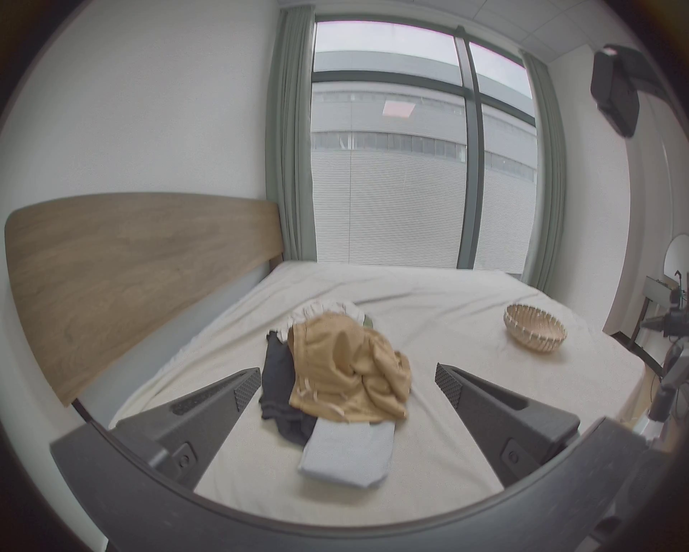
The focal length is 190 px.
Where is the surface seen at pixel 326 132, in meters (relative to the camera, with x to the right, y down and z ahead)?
(-0.138, -1.181, 1.299)

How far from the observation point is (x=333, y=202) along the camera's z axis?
146.3cm

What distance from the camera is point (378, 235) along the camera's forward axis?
60.21 inches

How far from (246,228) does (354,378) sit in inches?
36.34

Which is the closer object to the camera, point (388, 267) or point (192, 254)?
point (192, 254)

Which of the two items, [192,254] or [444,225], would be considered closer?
[192,254]

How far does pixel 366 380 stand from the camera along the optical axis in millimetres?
381

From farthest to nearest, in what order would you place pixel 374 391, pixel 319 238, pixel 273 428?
pixel 319 238, pixel 374 391, pixel 273 428

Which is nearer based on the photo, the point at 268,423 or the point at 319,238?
the point at 268,423

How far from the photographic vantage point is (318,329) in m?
0.390

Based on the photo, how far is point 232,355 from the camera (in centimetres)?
47.3

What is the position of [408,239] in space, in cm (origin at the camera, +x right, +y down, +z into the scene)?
(56.0, -31.3, 153.7)

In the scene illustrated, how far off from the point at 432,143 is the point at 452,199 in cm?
51.6

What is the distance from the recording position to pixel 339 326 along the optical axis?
0.393 metres

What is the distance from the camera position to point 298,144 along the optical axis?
3.802ft

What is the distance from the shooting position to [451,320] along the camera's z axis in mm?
694

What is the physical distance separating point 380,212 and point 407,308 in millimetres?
960

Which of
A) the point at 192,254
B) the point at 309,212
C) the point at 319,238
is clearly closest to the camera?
the point at 192,254

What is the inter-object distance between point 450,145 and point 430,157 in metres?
0.251

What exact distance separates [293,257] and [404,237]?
94.5 cm

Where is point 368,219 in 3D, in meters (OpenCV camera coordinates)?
(0.203, -0.467, 1.496)

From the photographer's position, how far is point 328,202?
146.6cm

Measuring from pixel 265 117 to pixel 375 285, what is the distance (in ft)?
4.933
